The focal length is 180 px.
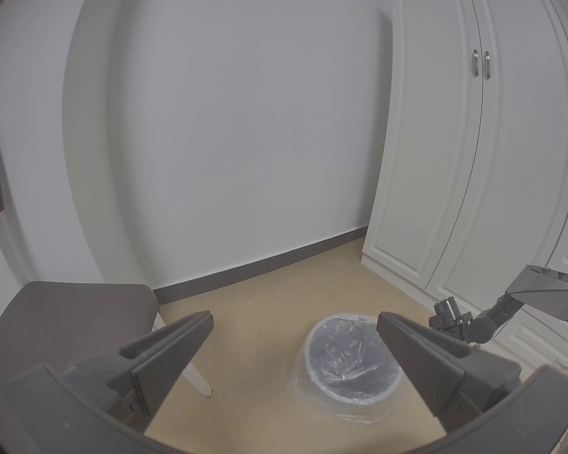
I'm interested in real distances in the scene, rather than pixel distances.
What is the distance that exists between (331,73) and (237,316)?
1.143 metres

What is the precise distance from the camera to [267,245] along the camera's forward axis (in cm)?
87.7

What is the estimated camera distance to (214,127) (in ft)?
1.813

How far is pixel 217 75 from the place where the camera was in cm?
47.4

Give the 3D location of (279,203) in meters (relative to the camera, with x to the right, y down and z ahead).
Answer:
(-0.019, -0.106, 0.818)

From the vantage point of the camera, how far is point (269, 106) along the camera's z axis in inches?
24.09

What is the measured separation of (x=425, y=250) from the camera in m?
0.658

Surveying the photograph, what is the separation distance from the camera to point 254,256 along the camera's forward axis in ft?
2.826

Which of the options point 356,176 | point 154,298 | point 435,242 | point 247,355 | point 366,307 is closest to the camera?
point 154,298

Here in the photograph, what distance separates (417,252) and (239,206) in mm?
807

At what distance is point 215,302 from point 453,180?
42.95 inches

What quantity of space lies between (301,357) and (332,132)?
2.961 ft

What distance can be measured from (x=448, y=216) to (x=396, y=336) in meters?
0.766

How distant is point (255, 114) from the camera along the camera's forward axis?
60.3 centimetres

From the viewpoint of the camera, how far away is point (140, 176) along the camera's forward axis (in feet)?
1.603

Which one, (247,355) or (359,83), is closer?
(247,355)

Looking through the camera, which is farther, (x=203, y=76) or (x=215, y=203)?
(x=215, y=203)

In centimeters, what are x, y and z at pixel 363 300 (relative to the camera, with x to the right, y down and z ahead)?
(36.9, 34.6, 77.2)

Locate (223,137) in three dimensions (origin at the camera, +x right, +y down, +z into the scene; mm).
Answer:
(-215, -312, 581)

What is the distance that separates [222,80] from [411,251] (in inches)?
40.50

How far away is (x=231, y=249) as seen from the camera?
78.1cm

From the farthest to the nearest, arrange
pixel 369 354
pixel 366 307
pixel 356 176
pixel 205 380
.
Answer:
1. pixel 356 176
2. pixel 366 307
3. pixel 205 380
4. pixel 369 354

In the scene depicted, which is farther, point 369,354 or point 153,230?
point 153,230
